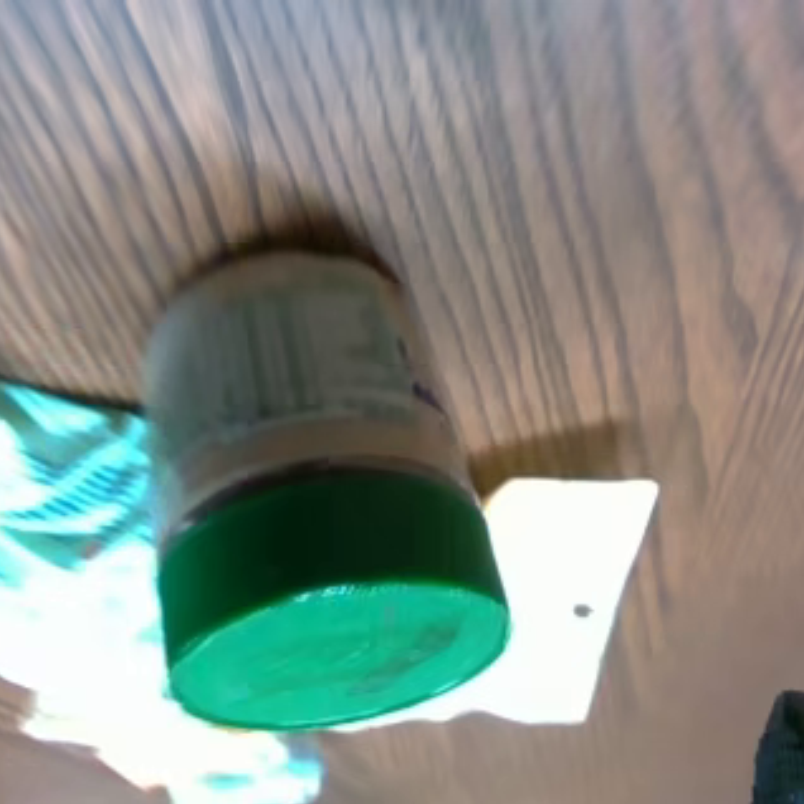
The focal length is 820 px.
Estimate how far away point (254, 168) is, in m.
0.162
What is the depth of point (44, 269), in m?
0.173
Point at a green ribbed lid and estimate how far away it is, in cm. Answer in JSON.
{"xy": [332, 590], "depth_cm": 13.1}
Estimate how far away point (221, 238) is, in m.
0.175
